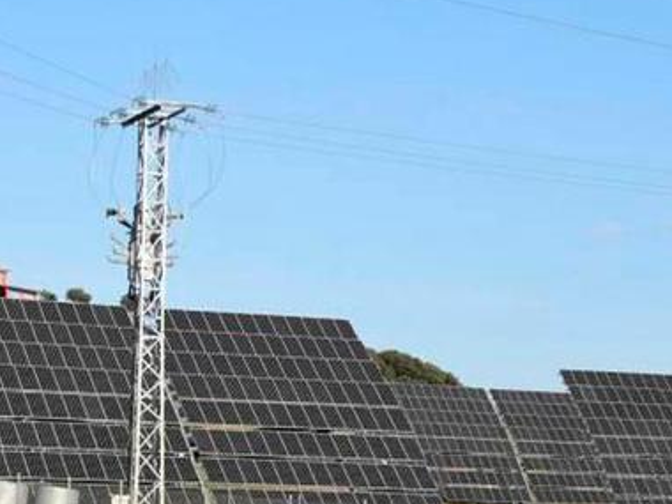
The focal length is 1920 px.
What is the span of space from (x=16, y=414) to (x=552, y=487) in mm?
28323

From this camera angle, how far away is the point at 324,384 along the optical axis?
49267mm

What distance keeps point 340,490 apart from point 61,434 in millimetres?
6753

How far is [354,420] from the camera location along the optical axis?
47.9 m

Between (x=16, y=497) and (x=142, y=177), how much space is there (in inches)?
331

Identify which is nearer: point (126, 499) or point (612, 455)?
point (126, 499)

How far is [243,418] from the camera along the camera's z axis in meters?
46.5

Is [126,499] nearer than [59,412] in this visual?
Yes

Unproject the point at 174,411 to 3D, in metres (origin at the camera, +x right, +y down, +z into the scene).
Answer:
(-3.91, 3.85, 46.17)

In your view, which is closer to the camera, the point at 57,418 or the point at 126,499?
the point at 126,499

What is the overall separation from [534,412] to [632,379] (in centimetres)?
1285

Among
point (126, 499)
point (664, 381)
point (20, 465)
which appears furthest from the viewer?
point (664, 381)

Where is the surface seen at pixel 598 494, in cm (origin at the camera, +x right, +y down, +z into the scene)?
(923, 852, 6755)

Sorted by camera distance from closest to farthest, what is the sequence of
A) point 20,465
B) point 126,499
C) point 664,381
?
point 126,499, point 20,465, point 664,381

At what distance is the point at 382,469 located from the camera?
46.4 m

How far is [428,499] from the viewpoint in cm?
4567

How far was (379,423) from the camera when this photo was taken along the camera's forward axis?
4811 cm

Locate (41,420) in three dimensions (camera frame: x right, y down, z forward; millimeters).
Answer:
(-6999, 3993, 45310)

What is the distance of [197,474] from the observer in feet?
146

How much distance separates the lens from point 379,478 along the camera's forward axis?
46015mm

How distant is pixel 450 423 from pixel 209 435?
1026 inches

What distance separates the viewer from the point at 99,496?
1716 inches

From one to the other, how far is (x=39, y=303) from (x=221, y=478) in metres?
9.33
